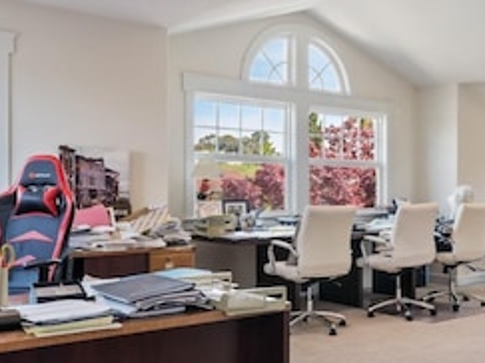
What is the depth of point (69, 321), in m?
1.730
